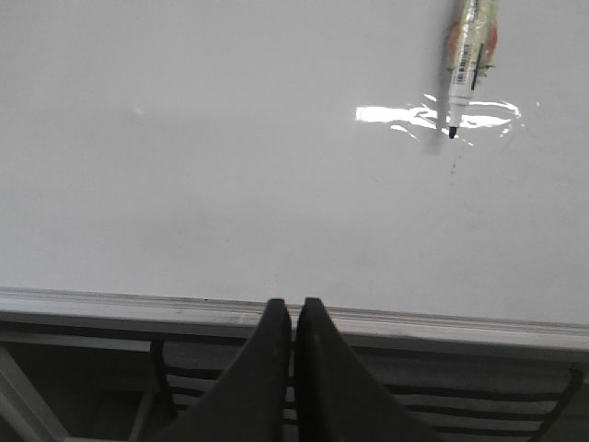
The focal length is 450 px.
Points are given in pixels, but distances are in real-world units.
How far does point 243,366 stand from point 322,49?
0.258 m

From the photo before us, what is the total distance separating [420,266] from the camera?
324 mm

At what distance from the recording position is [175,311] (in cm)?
33.9

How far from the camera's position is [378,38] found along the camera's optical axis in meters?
0.299

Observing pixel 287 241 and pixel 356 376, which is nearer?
pixel 356 376

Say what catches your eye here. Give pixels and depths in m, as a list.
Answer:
- marker [467,59]: 0.273 m

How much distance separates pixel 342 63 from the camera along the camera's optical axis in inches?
11.91

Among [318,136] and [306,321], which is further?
[318,136]

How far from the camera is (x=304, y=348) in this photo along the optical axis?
0.091 metres

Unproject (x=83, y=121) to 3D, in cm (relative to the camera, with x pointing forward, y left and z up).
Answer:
(32.0, 14.8, 5.7)

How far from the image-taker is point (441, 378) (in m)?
0.429

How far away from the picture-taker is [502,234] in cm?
31.6

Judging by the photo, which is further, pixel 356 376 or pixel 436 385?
pixel 436 385

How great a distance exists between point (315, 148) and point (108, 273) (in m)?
0.179

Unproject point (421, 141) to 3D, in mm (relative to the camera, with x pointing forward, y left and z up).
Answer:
(308, -86, 41)

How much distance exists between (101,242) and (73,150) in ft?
0.226

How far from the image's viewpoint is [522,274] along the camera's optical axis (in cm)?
32.1

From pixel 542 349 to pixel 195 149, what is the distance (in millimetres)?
285
